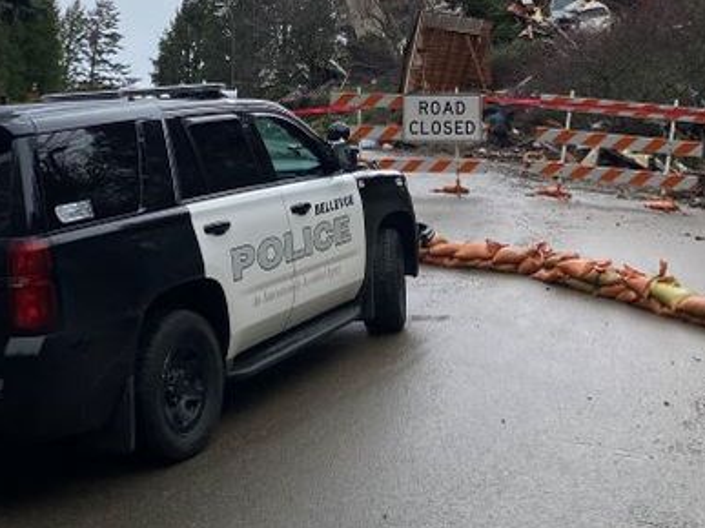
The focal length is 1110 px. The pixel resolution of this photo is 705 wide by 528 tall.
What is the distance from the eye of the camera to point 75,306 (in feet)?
15.8

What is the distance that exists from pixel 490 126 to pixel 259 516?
23548 mm

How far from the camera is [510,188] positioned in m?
19.1

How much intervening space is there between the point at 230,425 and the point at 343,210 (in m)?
1.78

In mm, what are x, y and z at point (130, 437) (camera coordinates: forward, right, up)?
(5168, -1027, -803)

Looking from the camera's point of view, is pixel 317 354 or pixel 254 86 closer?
pixel 317 354

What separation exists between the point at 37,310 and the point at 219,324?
4.63 ft

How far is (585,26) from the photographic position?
35.1 metres

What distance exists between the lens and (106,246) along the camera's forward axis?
16.5 ft

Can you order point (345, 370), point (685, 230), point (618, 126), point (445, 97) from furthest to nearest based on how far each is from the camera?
point (618, 126)
point (445, 97)
point (685, 230)
point (345, 370)

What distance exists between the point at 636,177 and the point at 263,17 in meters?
46.4

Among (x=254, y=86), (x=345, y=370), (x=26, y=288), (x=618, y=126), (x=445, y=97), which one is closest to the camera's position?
(x=26, y=288)

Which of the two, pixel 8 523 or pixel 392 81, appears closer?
pixel 8 523

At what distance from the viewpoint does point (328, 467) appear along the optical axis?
551 centimetres

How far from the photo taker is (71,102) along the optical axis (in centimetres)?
618

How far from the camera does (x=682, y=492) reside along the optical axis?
5.16 meters

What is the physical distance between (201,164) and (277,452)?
1.59m

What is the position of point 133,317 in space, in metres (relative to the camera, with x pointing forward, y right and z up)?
(5.13, -1.01, -0.25)

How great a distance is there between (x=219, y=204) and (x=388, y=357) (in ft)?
7.12

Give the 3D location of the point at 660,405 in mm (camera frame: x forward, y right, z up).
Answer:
(6567, 1799, -824)

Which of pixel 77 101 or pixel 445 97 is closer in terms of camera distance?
pixel 77 101

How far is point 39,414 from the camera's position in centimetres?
472

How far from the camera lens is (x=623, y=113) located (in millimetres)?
17926
